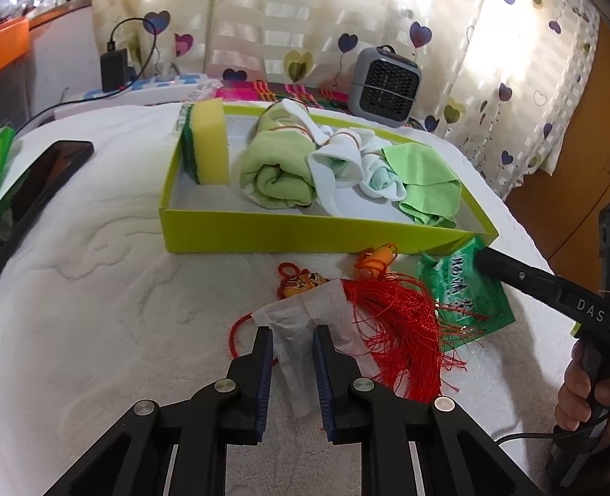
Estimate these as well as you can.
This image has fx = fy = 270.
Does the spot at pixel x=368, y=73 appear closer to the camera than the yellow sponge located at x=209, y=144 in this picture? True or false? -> false
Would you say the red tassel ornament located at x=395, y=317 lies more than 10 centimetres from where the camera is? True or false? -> true
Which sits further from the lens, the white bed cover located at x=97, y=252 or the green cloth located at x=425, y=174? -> the green cloth
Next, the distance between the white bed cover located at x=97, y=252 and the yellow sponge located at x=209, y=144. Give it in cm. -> 10.2 centimetres
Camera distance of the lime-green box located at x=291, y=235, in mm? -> 152 millimetres
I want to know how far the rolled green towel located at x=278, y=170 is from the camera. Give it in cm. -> 16.5 centimetres
